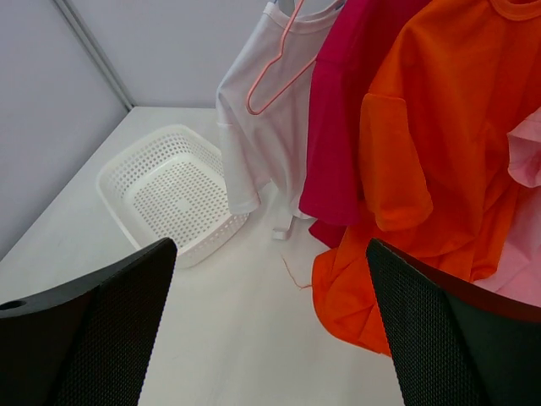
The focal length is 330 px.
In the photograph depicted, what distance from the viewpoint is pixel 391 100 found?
27.8 cm

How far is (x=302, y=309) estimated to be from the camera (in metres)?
0.533

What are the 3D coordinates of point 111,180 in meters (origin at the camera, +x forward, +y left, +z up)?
(0.742, 0.365, 0.050)

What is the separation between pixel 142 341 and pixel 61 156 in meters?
0.940

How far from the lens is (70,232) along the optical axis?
29.86 inches

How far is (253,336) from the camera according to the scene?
521 mm

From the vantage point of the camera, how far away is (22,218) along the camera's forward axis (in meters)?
0.802

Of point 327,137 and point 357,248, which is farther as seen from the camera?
point 357,248

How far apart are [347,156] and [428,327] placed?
28.1cm

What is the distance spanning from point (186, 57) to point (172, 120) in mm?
191

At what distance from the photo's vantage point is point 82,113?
918mm

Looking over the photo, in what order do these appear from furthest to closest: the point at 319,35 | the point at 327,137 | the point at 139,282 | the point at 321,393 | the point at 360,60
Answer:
the point at 321,393, the point at 319,35, the point at 327,137, the point at 360,60, the point at 139,282

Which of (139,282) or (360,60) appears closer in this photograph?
(139,282)

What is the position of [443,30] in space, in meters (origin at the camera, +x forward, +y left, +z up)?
(0.271, -0.143, 0.143)

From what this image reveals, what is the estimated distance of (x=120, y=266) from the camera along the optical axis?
0.110 m

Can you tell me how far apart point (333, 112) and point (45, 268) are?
708 millimetres

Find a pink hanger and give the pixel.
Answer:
[264,71]

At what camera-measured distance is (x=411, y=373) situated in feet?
0.345
